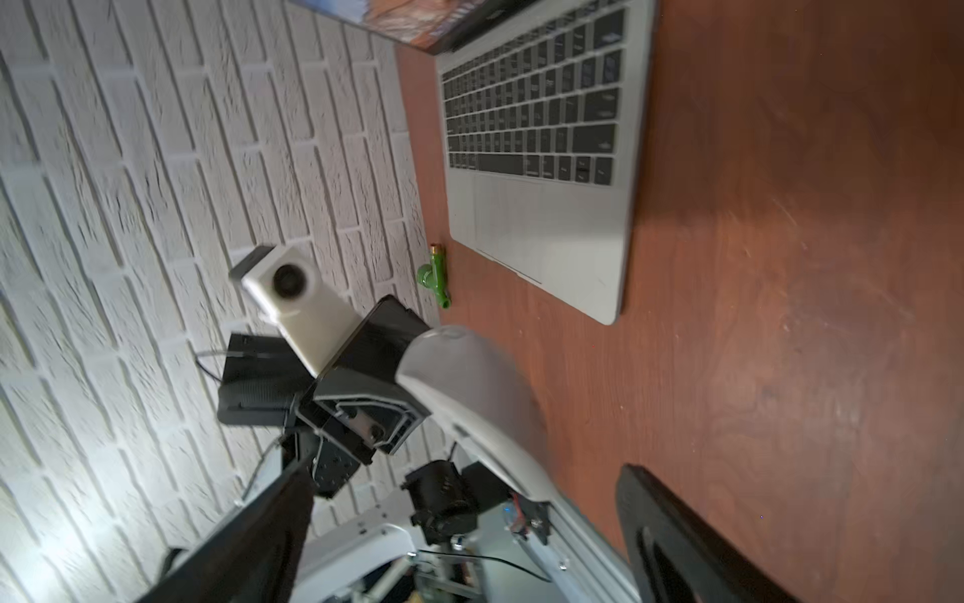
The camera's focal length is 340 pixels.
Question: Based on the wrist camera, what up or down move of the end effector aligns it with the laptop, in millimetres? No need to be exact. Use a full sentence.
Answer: The up/down offset of the laptop from the tool axis, in the tool frame, is 117 millimeters up.

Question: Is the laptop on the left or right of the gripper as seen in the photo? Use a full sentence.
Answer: Relative to my fingers, the laptop is on my right.

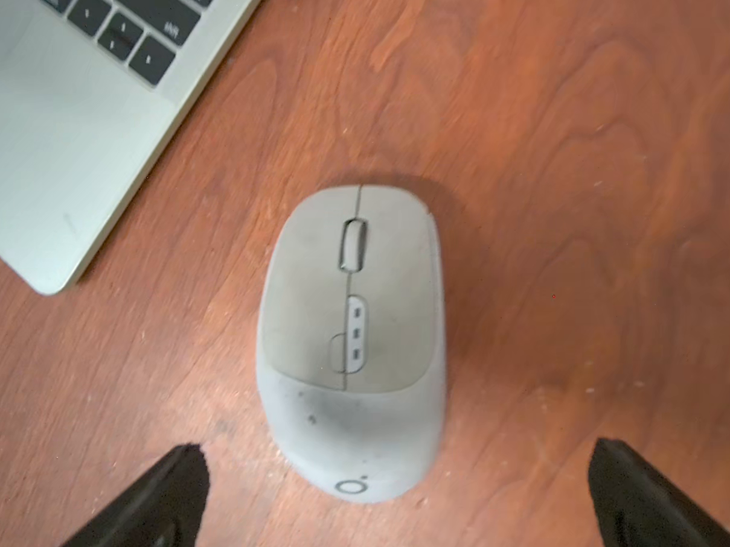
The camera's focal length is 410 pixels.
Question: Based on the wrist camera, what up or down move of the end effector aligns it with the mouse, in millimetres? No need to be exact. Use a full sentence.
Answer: The up/down offset of the mouse from the tool axis, in the tool frame, is 6 millimeters up.

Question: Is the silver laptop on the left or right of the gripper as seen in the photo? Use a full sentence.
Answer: Relative to my fingers, the silver laptop is on my left.

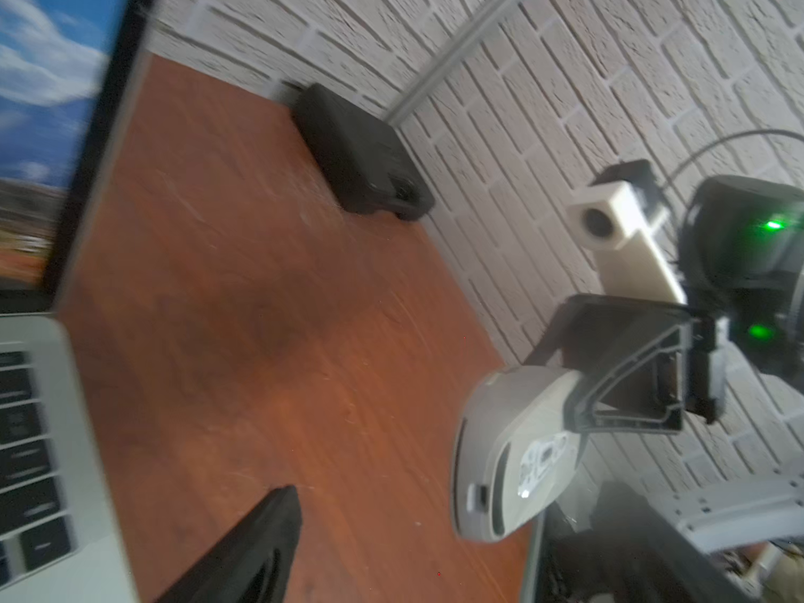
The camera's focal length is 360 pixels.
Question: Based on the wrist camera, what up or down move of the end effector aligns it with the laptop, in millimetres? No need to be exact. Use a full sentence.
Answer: The up/down offset of the laptop from the tool axis, in the tool frame, is 112 millimeters up.

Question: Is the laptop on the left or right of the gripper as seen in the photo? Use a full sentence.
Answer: Relative to my fingers, the laptop is on my left.

